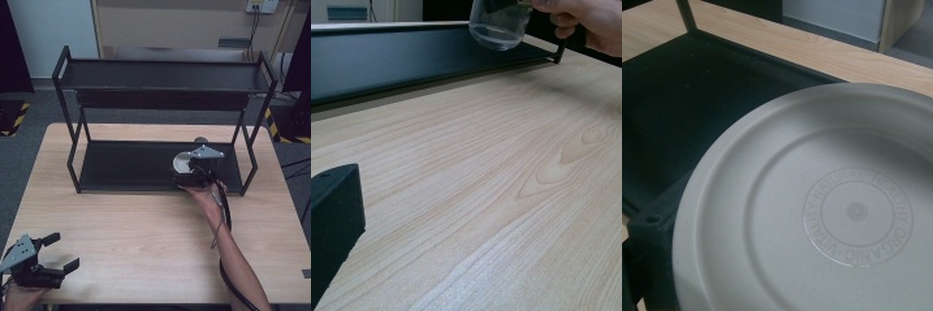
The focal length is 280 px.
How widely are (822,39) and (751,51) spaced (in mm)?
106

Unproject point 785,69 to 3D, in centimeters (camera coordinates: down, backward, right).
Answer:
(-8.8, -29.1, 1.0)

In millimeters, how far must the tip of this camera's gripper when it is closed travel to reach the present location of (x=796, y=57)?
259

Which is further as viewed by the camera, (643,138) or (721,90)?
(721,90)

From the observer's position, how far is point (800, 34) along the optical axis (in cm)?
37.4

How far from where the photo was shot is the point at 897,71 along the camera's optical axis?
30.0 cm

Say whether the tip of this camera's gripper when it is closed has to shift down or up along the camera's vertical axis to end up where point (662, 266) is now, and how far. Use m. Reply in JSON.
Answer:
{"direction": "down", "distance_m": 0.017}

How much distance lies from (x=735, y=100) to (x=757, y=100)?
20 millimetres

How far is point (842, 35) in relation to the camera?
58.74 inches

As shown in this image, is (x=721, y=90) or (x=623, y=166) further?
(x=721, y=90)

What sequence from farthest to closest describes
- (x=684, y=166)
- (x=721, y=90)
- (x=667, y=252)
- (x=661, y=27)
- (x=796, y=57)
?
(x=661, y=27)
(x=796, y=57)
(x=721, y=90)
(x=684, y=166)
(x=667, y=252)

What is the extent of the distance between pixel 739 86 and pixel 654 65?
103 millimetres

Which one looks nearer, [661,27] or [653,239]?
[653,239]

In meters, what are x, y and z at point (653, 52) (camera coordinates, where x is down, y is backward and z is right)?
(-0.115, -0.338, -0.136)

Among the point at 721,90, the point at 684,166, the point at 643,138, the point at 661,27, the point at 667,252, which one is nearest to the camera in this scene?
the point at 667,252

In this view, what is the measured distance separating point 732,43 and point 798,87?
0.109m

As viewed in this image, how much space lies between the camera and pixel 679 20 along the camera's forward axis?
1.399 feet

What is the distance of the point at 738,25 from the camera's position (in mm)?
405

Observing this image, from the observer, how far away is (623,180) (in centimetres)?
21.8

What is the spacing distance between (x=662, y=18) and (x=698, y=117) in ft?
0.847

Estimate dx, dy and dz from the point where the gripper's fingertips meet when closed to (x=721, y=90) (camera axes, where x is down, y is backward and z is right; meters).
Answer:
(-0.069, -0.170, -0.079)

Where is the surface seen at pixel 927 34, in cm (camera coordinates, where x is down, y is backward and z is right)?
(-72.8, -156.0, 89.2)

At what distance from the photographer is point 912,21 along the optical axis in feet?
5.242

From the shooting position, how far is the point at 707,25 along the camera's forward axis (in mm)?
412

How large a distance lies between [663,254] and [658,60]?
0.307 m

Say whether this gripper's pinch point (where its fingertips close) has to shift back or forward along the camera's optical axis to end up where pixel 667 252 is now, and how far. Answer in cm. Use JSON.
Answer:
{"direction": "back", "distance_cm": 4.5}

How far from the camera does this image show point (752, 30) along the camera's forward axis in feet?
1.282
